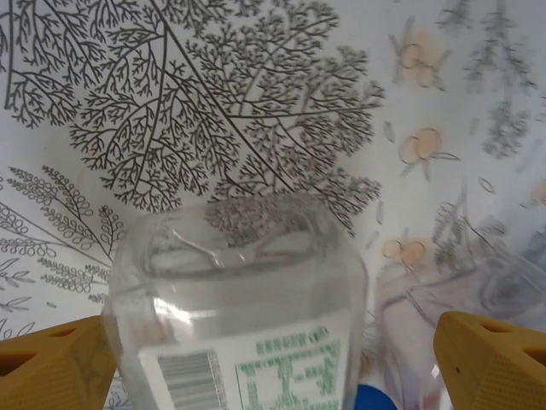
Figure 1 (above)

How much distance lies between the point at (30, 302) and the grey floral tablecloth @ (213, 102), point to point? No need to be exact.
9 centimeters
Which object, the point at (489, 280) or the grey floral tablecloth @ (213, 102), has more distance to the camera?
the point at (489, 280)
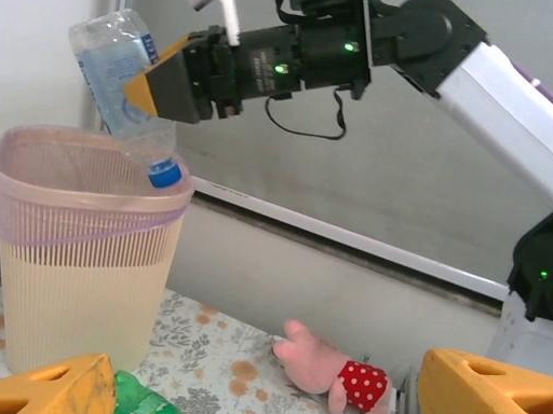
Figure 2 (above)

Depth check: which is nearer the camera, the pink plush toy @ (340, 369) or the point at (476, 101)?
the point at (476, 101)
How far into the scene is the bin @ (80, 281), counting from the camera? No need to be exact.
51 centimeters
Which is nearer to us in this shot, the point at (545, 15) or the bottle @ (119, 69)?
the bottle @ (119, 69)
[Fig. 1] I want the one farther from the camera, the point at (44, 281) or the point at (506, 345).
the point at (44, 281)
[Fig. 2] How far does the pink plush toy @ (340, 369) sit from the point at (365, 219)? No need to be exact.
28 centimeters
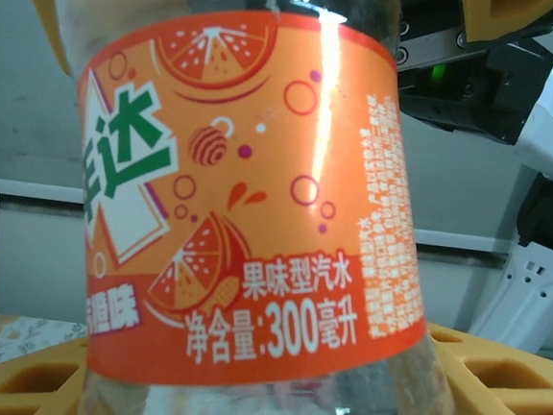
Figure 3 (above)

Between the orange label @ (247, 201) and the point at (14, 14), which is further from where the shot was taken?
the point at (14, 14)
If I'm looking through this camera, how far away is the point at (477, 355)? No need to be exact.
7 centimeters
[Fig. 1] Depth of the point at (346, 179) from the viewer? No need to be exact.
11 centimeters
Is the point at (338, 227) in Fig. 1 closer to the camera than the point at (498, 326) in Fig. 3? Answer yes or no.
yes
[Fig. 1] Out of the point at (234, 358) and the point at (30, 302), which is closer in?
the point at (234, 358)
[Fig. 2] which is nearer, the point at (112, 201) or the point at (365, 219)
the point at (112, 201)
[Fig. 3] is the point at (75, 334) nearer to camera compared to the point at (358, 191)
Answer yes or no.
no
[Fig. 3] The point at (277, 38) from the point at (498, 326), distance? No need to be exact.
42 centimeters
